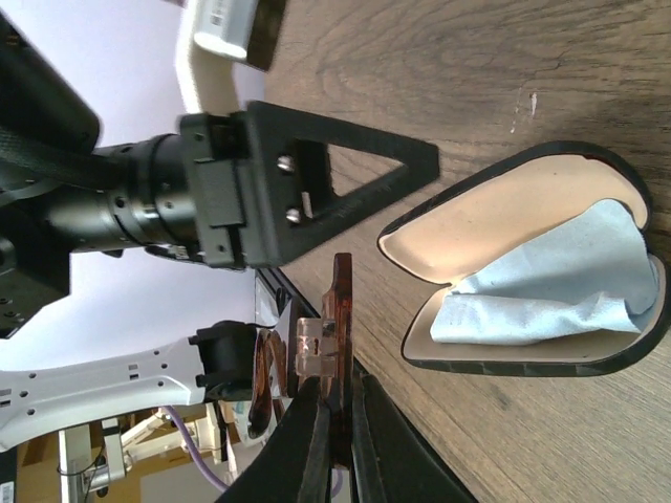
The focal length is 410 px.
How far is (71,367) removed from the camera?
403mm

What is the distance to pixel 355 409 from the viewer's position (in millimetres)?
78

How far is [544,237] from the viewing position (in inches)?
8.05

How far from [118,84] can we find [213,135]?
1.822 ft

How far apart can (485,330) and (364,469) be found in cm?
17.2

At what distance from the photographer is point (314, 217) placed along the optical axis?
0.171m

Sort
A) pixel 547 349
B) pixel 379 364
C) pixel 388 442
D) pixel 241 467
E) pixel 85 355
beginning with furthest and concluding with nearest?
pixel 241 467 > pixel 85 355 > pixel 379 364 > pixel 547 349 > pixel 388 442

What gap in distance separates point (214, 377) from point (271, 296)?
11.13 inches

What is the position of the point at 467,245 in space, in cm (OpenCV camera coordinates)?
(7.8, -0.3, 23.9)

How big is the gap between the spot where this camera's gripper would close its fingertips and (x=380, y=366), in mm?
308

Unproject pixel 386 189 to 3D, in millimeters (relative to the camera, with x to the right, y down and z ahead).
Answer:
(22, -26, 171)

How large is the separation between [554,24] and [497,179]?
8.9 centimetres

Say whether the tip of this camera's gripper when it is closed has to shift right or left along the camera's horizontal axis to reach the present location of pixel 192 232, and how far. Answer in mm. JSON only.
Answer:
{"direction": "left", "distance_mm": 73}

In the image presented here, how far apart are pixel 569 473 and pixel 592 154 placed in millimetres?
170

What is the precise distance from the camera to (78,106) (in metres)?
0.179

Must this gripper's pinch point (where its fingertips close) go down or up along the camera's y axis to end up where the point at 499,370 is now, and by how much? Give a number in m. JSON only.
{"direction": "down", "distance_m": 0.021}

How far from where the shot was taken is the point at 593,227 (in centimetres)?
18.3

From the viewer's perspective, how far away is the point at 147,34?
1.956 feet

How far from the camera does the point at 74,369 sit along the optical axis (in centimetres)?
40.2

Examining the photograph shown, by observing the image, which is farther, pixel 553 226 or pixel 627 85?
pixel 553 226

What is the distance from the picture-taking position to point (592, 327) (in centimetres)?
14.9

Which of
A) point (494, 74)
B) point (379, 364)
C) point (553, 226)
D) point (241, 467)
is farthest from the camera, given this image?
point (241, 467)

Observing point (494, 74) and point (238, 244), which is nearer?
point (238, 244)

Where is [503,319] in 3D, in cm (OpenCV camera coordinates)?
(8.5, 3.4, 20.3)

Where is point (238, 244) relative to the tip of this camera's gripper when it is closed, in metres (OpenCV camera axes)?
(-0.042, -0.037, 0.079)

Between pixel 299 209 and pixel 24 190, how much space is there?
13.2cm
